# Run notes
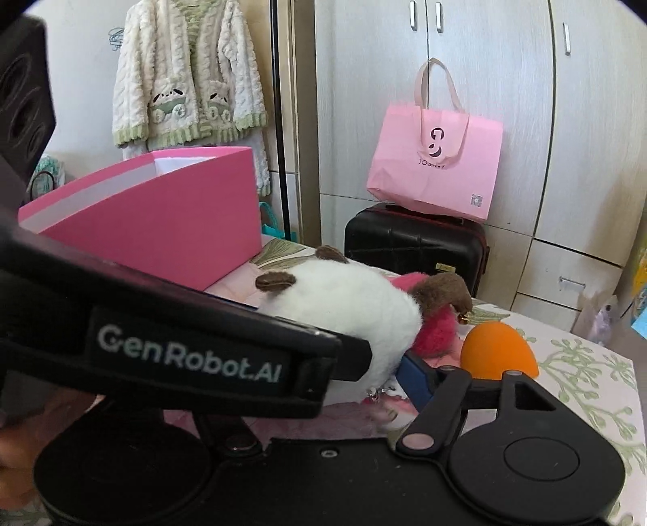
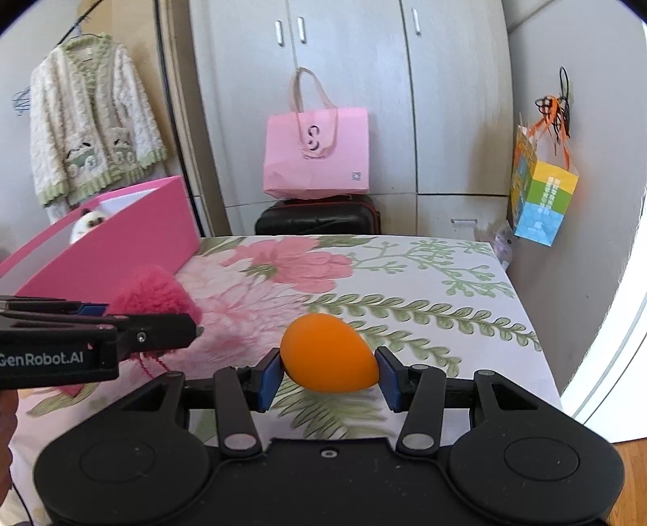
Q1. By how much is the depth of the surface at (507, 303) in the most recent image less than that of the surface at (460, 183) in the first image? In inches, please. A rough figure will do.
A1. 15 inches

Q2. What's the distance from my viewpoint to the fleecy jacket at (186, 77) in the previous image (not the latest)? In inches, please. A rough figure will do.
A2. approximately 28 inches

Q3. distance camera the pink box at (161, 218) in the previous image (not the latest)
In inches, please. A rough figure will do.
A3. approximately 8 inches

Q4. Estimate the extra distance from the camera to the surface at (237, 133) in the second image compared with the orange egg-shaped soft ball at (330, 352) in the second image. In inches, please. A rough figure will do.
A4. approximately 30 inches

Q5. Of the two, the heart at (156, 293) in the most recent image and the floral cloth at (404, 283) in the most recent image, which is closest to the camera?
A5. the heart

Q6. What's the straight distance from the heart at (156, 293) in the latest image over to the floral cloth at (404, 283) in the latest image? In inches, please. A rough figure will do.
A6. approximately 9 inches

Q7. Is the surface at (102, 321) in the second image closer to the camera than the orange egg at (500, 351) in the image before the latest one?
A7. yes

